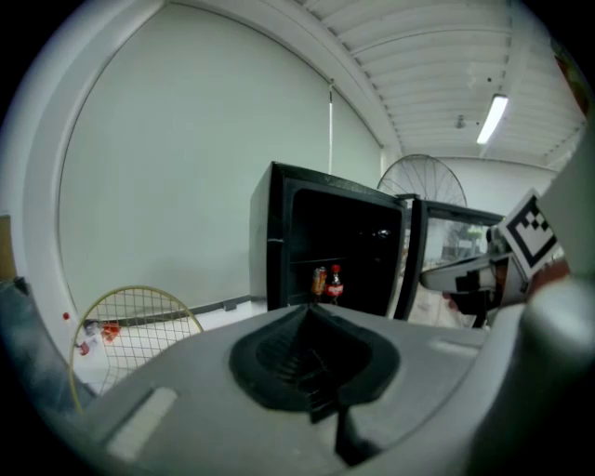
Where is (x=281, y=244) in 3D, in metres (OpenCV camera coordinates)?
(-0.031, 0.013, 0.192)

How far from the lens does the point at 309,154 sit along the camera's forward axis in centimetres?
100.0

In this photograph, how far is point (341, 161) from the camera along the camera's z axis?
4.264ft

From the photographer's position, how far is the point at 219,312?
70.0 cm

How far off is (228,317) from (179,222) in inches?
22.53

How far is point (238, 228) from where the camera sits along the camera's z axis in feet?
2.40

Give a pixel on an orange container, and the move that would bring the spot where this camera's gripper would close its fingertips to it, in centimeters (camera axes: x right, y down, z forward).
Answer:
(320, 280), offset (5.9, 12.8, 43.1)

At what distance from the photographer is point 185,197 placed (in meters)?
0.53

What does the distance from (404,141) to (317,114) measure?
2550 millimetres

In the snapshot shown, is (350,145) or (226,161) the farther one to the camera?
(350,145)

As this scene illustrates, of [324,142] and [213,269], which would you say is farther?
[324,142]

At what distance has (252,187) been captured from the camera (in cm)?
74.9

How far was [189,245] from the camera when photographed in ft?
1.85

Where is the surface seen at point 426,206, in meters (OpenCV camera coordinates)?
(0.302, -0.069, 0.278)

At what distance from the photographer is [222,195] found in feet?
2.12

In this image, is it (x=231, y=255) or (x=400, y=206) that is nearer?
(x=400, y=206)

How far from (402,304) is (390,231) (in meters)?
0.20

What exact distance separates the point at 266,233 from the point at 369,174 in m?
2.10
